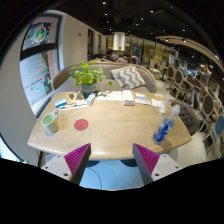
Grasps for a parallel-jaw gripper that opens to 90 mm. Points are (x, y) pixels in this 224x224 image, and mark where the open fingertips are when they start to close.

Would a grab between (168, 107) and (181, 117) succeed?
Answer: Yes

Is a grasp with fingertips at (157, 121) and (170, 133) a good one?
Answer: No

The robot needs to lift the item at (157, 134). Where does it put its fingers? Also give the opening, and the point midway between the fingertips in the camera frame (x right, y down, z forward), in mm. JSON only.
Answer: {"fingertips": [[171, 107], [177, 117]], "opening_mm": 67, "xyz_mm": [273, 2, 316]}

